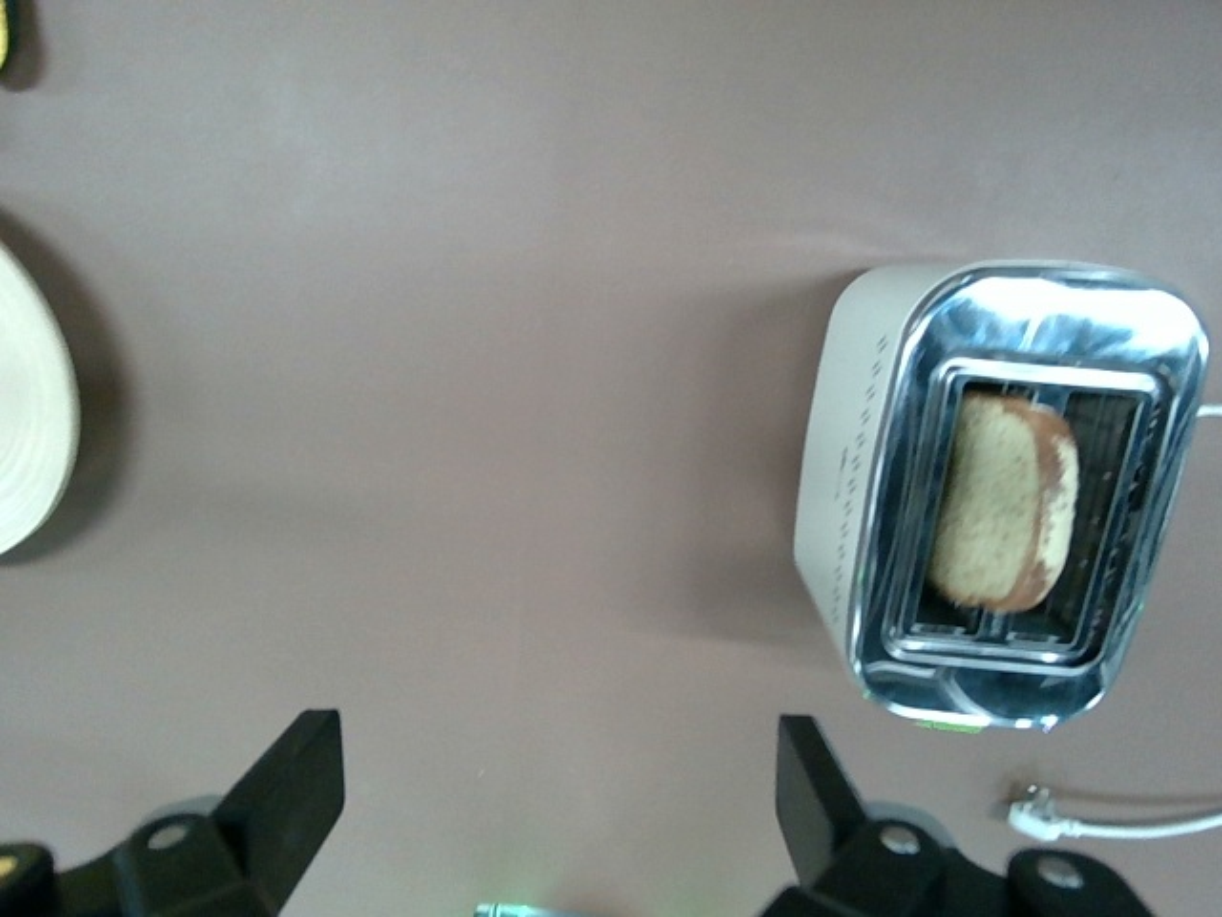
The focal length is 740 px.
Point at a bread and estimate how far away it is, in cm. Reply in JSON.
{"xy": [1003, 501], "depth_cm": 35.3}
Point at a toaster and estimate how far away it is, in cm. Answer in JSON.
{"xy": [841, 459], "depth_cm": 43.8}
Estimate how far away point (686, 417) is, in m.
0.55
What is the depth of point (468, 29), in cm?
49.1
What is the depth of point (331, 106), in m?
0.51
